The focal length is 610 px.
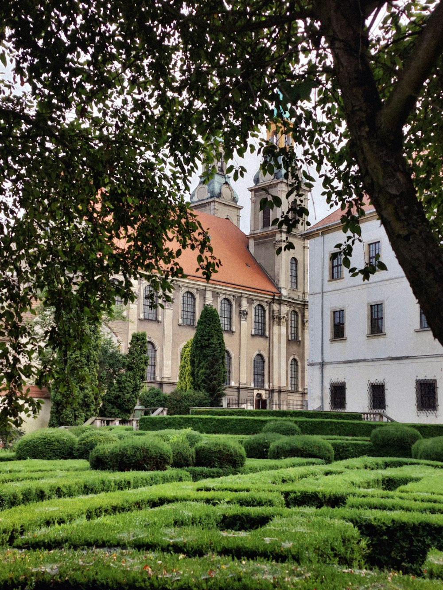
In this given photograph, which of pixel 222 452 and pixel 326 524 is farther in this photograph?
pixel 222 452

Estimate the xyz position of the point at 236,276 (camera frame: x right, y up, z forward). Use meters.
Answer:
(1.30, 1.56, 52.06)

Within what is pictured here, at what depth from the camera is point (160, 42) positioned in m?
7.28

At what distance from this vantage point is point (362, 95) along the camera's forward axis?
15.0ft

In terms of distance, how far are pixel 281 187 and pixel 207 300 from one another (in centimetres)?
1645

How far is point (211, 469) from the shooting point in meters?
13.6

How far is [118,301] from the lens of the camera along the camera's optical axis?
40.9 m

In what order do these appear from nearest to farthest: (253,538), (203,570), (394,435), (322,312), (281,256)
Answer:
(203,570) < (253,538) < (394,435) < (322,312) < (281,256)

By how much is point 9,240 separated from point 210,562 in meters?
4.33

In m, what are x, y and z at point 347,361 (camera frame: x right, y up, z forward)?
(7.01, -3.72, 34.22)

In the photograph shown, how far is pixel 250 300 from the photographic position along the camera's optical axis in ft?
170

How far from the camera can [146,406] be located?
38.0 metres

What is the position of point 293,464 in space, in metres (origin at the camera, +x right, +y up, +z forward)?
(1.74, -4.07, 14.76)

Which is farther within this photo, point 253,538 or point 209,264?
point 209,264

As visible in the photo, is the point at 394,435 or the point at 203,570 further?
the point at 394,435

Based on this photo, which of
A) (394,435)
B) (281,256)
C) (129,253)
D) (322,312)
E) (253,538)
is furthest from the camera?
(281,256)

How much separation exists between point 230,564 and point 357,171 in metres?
5.07

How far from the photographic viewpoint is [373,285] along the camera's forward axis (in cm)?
3353

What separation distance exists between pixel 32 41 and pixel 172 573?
5606 millimetres

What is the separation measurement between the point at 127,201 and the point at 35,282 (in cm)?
156

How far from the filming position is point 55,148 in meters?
7.49

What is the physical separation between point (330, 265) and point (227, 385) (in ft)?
52.1

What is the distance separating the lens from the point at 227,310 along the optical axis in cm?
5028
